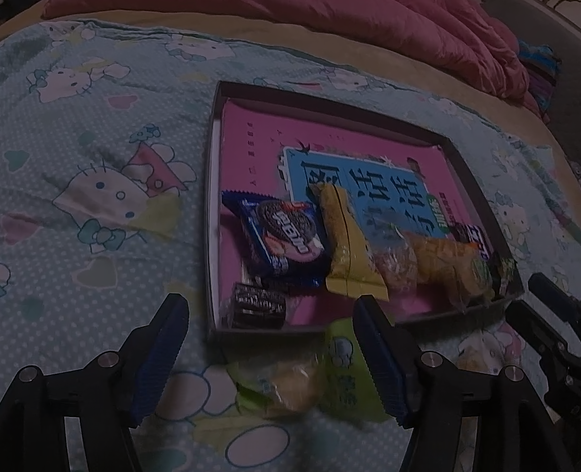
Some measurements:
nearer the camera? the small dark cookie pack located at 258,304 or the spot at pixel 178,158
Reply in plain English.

Of the small dark cookie pack located at 258,304 and the spot at pixel 178,158, the lower depth value goes to the small dark cookie pack located at 258,304.

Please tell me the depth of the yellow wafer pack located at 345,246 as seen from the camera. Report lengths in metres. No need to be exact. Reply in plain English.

From the lens, the yellow wafer pack located at 345,246 is about 0.18 m away.

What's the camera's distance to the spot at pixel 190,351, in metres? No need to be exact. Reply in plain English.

The image puts the spot at pixel 190,351 at a depth of 0.16 m.

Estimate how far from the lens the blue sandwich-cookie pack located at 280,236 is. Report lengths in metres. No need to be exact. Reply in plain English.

In this image, the depth of the blue sandwich-cookie pack located at 280,236 is roughly 0.19 m.

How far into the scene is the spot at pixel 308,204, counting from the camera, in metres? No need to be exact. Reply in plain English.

The distance from the camera to the spot at pixel 308,204 is 0.21 m.

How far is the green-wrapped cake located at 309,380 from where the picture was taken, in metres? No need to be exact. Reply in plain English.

In camera coordinates, the green-wrapped cake located at 309,380 has a depth of 0.15 m.

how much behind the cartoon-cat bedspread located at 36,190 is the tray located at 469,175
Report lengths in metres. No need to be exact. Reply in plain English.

Depth-wise, the tray located at 469,175 exceeds the cartoon-cat bedspread located at 36,190 by 0.16 m.

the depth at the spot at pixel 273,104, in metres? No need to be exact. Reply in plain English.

The distance between the lens and the spot at pixel 273,104 is 0.28 m.

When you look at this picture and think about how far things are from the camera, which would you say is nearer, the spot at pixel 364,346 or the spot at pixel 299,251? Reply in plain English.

From the camera's viewpoint, the closer of the spot at pixel 364,346 and the spot at pixel 299,251 is the spot at pixel 364,346.

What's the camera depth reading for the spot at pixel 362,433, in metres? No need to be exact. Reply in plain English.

The camera's distance to the spot at pixel 362,433 comes out to 0.16 m.

